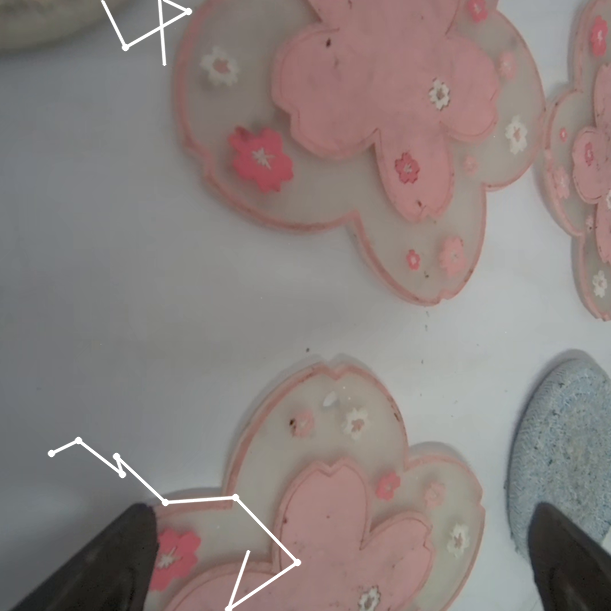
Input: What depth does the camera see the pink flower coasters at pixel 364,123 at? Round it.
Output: 13cm
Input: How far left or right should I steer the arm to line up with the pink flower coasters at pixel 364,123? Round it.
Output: right: 1cm
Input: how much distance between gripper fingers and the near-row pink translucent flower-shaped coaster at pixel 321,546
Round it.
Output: 4cm
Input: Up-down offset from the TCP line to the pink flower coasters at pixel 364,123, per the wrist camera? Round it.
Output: up: 8cm
